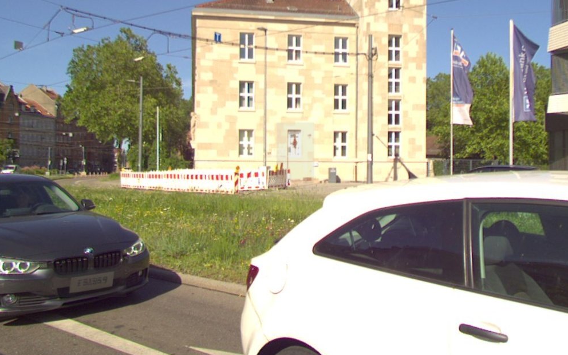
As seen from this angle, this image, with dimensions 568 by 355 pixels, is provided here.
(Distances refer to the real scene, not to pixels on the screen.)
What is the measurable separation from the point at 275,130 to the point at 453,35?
19.9 meters

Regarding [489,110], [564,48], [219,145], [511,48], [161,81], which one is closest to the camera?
[511,48]

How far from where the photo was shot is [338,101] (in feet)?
142

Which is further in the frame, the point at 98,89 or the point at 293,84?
the point at 98,89

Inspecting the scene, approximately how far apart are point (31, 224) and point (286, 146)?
37.1 m

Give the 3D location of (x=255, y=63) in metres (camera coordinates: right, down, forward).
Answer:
(-2.16, -8.23, 42.10)

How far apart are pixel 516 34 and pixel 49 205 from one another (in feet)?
67.4

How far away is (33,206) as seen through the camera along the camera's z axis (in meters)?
7.49

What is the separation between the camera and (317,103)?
42.9 m

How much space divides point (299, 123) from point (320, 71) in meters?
4.14

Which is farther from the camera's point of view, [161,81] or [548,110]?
[161,81]

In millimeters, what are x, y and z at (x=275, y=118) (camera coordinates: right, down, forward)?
(-611, -4299, 42402)

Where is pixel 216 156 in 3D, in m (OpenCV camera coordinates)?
(-4.92, -1.55, 41.72)

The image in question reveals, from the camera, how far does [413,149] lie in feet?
140

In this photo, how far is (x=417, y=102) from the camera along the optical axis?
4257cm

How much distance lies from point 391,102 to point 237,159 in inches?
482

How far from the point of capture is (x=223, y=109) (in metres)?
41.8

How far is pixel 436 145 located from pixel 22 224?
73964 millimetres

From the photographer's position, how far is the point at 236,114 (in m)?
42.0

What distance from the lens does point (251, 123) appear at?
42.1 m

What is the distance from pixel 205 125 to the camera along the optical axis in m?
41.6

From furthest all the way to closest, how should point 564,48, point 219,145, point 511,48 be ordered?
point 219,145 > point 564,48 > point 511,48

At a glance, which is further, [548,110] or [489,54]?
[489,54]
